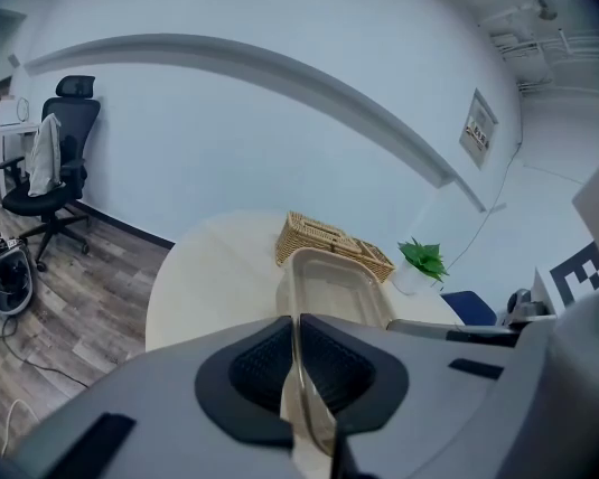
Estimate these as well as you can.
Tell me the distance from the camera to the surface at 143,134.
(1) 38.1 centimetres (2) 74.8 centimetres
(2) 74.8 centimetres
Which of the surface at 380,269 or the surface at 424,203 is the shorter distance from the camera?
(1) the surface at 380,269 (2) the surface at 424,203
(1) the surface at 380,269
Estimate the true distance between the surface at 167,249 and the surface at 160,262.
(1) 4.7 centimetres (2) 15.4 centimetres (3) 27.9 centimetres (4) 8.5 centimetres
(2) 15.4 centimetres
What is the distance between the camera and the surface at 401,225?
(1) 34.3 centimetres (2) 255.2 centimetres (3) 130.7 centimetres (4) 66.9 centimetres
(3) 130.7 centimetres
